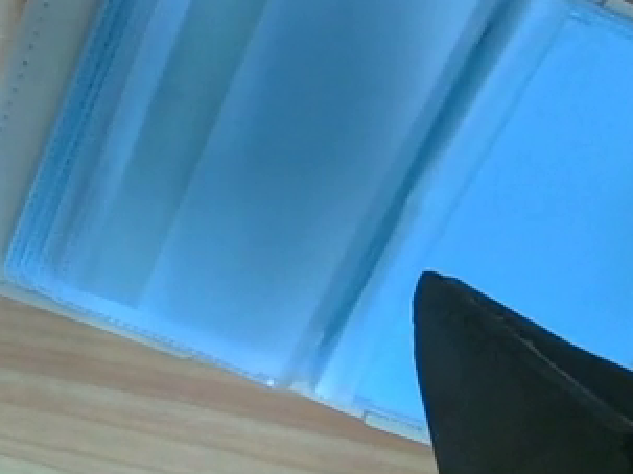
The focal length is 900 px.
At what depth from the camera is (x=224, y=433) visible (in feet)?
0.70

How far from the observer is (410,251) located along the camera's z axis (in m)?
0.19

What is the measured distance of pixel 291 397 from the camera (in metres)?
0.21

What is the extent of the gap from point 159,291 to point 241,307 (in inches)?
0.69

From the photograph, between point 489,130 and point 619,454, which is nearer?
point 619,454

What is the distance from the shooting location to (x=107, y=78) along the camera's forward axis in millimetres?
171

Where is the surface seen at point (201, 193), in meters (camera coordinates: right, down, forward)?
(-0.024, -0.009, 0.180)

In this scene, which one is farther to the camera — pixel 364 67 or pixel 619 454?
pixel 364 67

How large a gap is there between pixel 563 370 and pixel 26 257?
0.377 feet

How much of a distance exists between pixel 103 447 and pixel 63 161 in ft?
0.24

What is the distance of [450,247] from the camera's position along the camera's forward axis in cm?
19.4

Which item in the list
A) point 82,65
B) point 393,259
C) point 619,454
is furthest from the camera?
point 393,259

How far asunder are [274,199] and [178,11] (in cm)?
4.2

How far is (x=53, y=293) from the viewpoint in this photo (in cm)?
18.3

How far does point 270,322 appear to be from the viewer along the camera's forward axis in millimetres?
191

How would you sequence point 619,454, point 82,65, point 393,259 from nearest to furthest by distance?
point 619,454 < point 82,65 < point 393,259

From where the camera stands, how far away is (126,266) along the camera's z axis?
7.13 inches

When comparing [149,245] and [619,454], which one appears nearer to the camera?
[619,454]

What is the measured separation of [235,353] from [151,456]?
4.1 centimetres

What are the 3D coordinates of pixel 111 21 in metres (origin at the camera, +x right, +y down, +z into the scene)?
(-0.039, -0.041, 0.167)

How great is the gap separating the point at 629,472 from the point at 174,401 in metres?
0.14

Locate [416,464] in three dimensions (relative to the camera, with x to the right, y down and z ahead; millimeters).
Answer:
(23, 55, 226)

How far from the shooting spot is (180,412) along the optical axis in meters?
0.21
